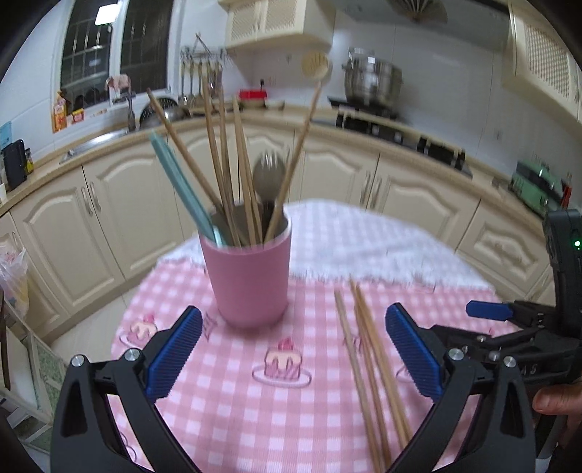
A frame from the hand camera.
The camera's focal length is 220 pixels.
Between the pink checked tablecloth seen at <255, 408> and the metal fork seen at <268, 175>, the object deeper in the scene is the metal fork.
In camera coordinates, the pink cup seen at <253, 277> has a depth of seven inches.
The distance from the camera to the teal handle seen at <182, 186> comes out to six inches.
The distance between the lens and the surface at <235, 149> is forty-seven inches.
The distance from the camera to the surface at <122, 288> comes out to thirty-eight inches.
A straight line from the pink checked tablecloth seen at <255, 408> to the pink cup seen at <253, 277> would be five inches long.
